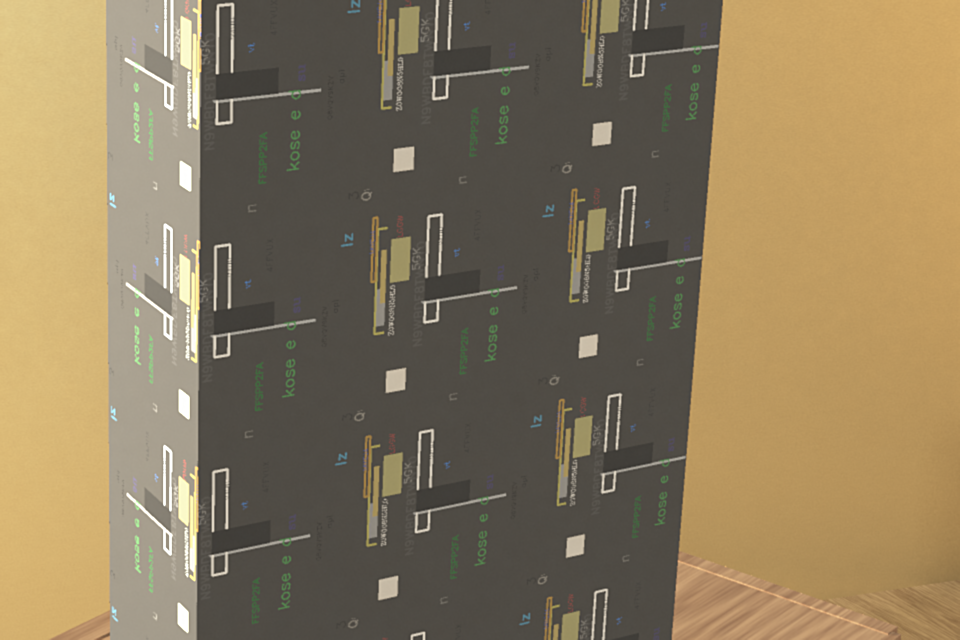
**Which one's further back, the spot at pixel column 860, row 270 or the spot at pixel column 167, row 474?
Options: the spot at pixel column 167, row 474 | the spot at pixel column 860, row 270**
the spot at pixel column 860, row 270

**How much more distant than the spot at pixel column 223, row 12 is the spot at pixel column 864, row 528?
Options: 1.954m | 3.676m**
3.676m

**Along the viewing direction, how far away is the spot at pixel column 123, row 630?
Options: 0.269m | 0.456m | 0.771m | 0.159m**
0.771m

**Kindly provide the distance between the spot at pixel column 167, row 474 and the spot at pixel column 223, row 12.
Options: 0.141m | 0.069m | 0.017m | 0.034m**
0.141m

**depth of the spot at pixel column 621, row 454
Options: 0.391m | 0.195m | 0.784m**
0.784m

